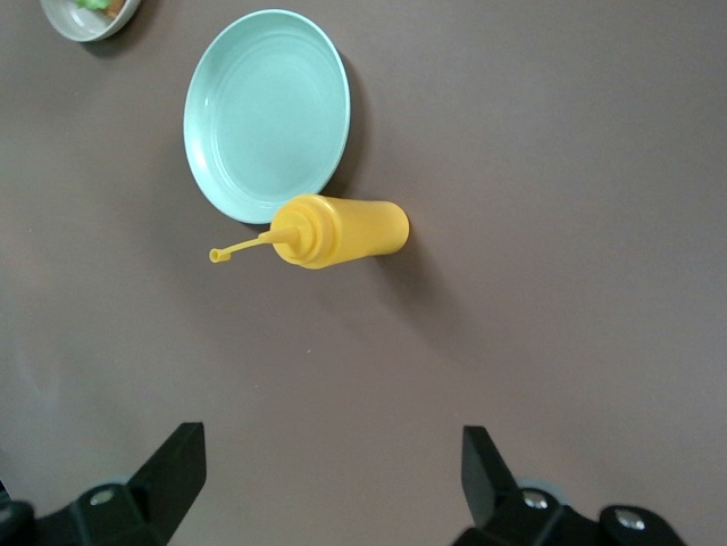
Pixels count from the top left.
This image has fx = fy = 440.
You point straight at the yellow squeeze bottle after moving 17 mm to the left and 73 mm up.
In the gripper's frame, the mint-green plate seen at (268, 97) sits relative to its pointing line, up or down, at 203 mm up.
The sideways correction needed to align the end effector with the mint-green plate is 84 mm to the left.
